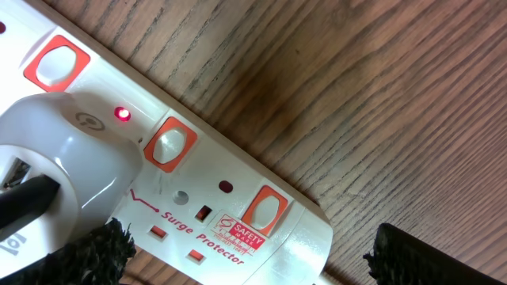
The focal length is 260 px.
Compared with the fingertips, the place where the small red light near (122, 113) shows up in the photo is higher.
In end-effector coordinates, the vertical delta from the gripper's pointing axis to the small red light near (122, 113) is 3.6 centimetres up.
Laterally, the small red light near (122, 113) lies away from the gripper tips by 5.5 centimetres to the left.
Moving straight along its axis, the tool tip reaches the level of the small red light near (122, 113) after 3.3 centimetres.
